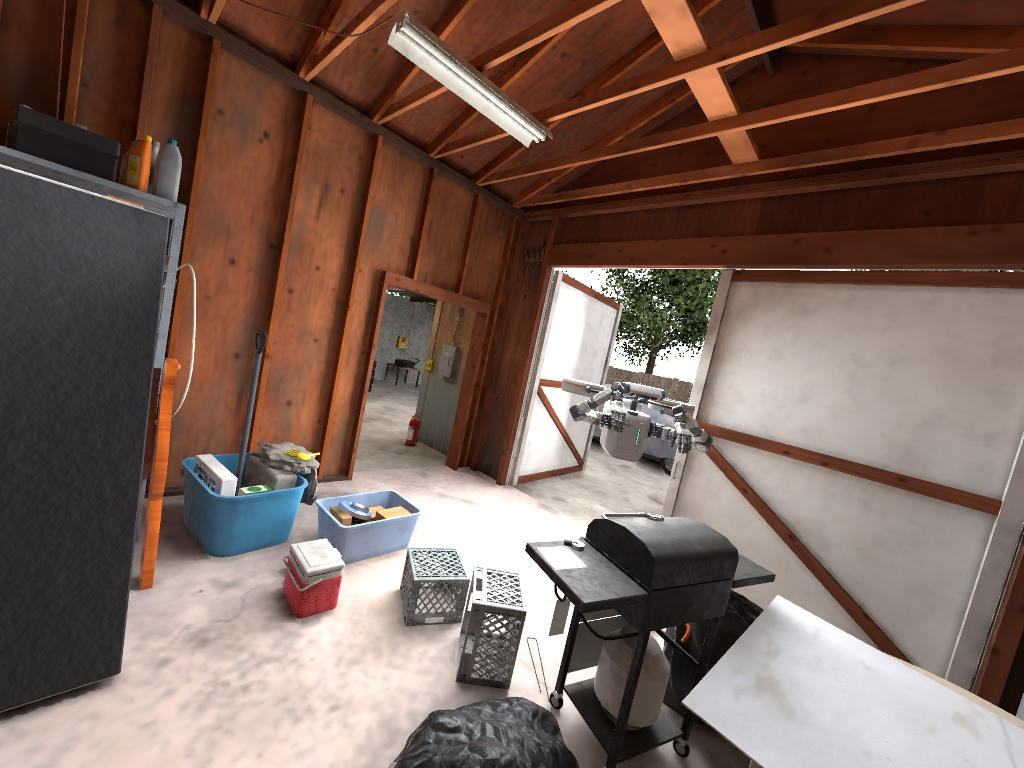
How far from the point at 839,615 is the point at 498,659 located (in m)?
2.445

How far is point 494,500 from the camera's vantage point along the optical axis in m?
4.369

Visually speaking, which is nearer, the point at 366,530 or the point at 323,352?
the point at 366,530

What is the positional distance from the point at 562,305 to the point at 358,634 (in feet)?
13.004

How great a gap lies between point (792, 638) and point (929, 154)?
316.7 centimetres

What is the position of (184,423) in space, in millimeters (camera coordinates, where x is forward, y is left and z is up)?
(3098, 2561, -309)

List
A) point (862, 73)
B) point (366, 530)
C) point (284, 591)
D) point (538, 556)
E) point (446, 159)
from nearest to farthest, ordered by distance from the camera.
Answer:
point (538, 556) → point (284, 591) → point (366, 530) → point (862, 73) → point (446, 159)

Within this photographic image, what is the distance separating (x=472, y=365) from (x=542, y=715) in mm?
3905

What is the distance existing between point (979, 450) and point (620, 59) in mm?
3691

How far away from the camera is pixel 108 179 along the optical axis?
2083 mm

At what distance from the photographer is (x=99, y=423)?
1625mm

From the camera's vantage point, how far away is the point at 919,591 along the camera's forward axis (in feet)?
8.105

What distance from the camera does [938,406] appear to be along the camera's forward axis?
8.152 ft

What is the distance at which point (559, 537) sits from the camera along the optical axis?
3.792 m

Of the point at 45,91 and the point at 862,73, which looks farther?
the point at 862,73

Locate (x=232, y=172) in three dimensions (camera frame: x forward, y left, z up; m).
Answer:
(2.991, 2.109, 1.596)

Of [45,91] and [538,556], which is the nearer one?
[538,556]

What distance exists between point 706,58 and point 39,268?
326.8 centimetres

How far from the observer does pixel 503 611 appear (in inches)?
75.89

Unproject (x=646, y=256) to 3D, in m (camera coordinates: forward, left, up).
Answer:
(3.814, -1.295, 1.227)

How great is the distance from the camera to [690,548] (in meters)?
1.618

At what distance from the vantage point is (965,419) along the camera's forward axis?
2.404 meters

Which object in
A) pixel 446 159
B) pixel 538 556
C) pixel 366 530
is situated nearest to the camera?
pixel 538 556
